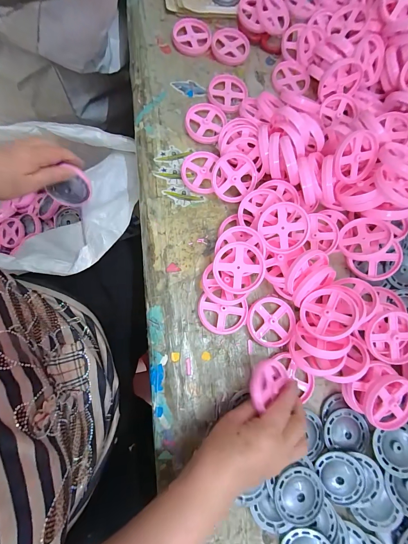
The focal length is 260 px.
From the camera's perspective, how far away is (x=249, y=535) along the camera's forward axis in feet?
0.923

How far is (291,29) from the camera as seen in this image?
454 mm

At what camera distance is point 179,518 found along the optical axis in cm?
21.8

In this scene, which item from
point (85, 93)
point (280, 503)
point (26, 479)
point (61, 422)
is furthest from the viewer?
point (85, 93)

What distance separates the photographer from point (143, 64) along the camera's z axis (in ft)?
1.451

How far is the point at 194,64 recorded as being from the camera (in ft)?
1.477

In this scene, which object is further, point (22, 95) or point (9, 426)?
point (22, 95)

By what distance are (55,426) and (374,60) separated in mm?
661

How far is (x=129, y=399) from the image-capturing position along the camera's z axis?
17.17 inches

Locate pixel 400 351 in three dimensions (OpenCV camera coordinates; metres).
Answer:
(0.245, 0.099, 0.313)

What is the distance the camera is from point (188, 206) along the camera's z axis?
15.06 inches

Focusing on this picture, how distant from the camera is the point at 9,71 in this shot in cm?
45.5

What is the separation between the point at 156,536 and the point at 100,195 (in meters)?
0.422

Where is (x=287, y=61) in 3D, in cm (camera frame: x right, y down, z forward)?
(14.4, -36.3, 45.7)

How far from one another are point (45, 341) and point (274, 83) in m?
0.515

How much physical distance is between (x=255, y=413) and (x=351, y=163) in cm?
34.2

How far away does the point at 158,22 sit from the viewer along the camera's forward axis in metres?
0.467

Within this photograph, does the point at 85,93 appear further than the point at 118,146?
Yes

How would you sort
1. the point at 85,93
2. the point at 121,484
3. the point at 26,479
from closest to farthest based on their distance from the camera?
the point at 26,479, the point at 121,484, the point at 85,93

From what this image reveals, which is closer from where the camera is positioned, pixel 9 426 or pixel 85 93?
pixel 9 426

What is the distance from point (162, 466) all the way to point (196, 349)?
0.137 metres

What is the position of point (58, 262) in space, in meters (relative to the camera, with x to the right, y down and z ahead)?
(-0.197, -0.012, 0.356)

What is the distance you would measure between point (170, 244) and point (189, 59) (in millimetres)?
336
